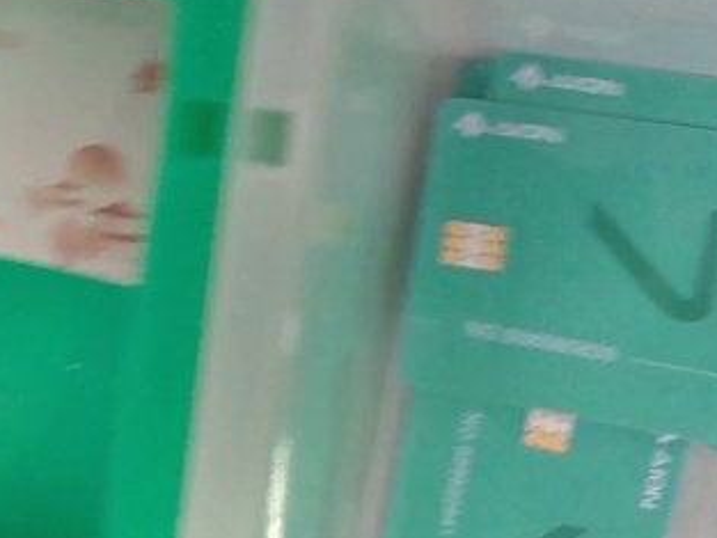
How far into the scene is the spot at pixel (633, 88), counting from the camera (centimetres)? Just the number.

15.8

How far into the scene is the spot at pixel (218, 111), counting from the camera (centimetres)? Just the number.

11.2

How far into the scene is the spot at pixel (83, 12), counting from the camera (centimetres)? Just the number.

17.0

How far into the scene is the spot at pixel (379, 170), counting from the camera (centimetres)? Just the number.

14.3

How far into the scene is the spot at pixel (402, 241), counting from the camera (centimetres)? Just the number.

16.9

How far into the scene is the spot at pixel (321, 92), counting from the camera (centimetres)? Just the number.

11.0

